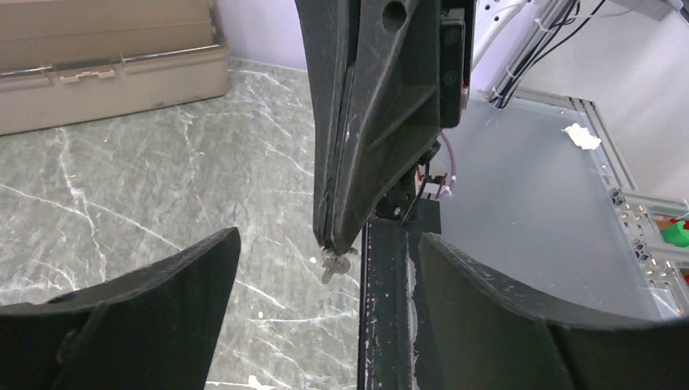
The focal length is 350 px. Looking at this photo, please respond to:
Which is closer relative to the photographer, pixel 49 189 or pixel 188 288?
pixel 188 288

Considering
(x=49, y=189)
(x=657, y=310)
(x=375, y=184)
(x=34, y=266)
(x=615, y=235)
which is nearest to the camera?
(x=375, y=184)

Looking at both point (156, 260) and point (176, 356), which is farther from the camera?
point (156, 260)

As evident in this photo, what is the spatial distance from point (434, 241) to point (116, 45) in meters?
0.582

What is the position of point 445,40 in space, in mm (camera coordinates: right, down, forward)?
(41, -63, 140)

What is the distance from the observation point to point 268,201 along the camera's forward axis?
56.3 centimetres

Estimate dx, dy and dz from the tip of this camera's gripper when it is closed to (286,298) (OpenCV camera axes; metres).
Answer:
(-0.073, 0.122, 0.335)

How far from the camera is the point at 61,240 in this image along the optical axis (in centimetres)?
47.2

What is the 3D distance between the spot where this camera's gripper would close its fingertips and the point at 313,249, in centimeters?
38.9

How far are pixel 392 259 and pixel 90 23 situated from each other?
0.540 meters

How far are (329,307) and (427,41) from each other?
1.365 feet

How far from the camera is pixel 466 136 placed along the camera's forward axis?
73.0 centimetres

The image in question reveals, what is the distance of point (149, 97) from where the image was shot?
1.941ft

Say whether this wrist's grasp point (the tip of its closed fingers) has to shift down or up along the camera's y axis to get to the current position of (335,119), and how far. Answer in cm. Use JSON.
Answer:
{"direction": "up", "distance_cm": 4.5}

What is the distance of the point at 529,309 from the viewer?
0.232ft

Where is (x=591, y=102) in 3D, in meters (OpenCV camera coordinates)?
(0.639, -0.243, 0.894)

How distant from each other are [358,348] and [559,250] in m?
0.403

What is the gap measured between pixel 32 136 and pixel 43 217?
15.7 centimetres

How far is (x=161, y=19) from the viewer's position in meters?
0.510

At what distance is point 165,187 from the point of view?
54.4 cm

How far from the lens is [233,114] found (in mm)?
650

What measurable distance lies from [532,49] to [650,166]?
0.829 meters

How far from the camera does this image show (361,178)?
0.410 ft

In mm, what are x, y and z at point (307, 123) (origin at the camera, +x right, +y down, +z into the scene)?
(-69, -140, 671)

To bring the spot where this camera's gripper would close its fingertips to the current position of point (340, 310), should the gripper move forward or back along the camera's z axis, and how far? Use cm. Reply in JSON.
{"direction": "forward", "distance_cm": 33.9}

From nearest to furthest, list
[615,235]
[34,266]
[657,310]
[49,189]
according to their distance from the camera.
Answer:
[34,266] < [49,189] < [657,310] < [615,235]
